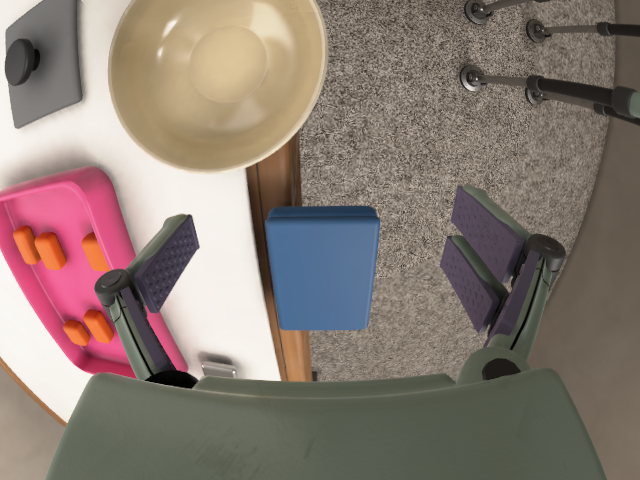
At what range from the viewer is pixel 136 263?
9.1 cm

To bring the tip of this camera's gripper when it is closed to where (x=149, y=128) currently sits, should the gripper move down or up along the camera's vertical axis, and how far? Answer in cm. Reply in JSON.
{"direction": "up", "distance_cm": 8.1}

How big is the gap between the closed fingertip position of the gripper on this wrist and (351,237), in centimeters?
12.1

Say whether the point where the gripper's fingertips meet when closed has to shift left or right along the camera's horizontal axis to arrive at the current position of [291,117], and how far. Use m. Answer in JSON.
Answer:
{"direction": "left", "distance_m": 0.021}

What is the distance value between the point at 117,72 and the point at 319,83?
0.497 ft

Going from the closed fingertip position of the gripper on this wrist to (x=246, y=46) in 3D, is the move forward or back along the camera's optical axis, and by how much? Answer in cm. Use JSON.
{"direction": "forward", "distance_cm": 5.9}

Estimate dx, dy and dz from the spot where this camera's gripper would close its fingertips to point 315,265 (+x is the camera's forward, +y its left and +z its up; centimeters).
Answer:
(13.3, 0.5, -2.8)

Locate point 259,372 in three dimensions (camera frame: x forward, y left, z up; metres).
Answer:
(0.414, 0.094, -0.207)

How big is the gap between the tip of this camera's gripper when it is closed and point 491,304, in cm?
7.8

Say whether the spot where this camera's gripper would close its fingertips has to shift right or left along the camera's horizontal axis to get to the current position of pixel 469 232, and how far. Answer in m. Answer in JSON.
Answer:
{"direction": "right", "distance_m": 0.061}

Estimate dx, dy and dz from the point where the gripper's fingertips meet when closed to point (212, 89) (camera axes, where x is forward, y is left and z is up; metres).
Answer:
(0.076, 0.090, 0.119)

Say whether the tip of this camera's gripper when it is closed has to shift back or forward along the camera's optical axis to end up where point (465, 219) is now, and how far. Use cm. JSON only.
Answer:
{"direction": "back", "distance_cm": 1.8}

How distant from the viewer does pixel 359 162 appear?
3.211 feet

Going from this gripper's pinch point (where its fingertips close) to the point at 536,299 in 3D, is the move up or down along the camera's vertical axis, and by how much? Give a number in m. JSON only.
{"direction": "down", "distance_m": 0.020}

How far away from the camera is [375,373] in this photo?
163.8cm

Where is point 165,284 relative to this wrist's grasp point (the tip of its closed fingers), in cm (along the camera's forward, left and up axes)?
(-3.0, 6.1, -2.2)

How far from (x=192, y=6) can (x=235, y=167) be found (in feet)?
0.46

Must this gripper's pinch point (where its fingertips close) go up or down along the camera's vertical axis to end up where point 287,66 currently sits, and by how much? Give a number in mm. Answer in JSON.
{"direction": "up", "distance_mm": 126}

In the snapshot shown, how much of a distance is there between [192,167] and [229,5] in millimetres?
132

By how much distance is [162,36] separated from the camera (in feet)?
0.55
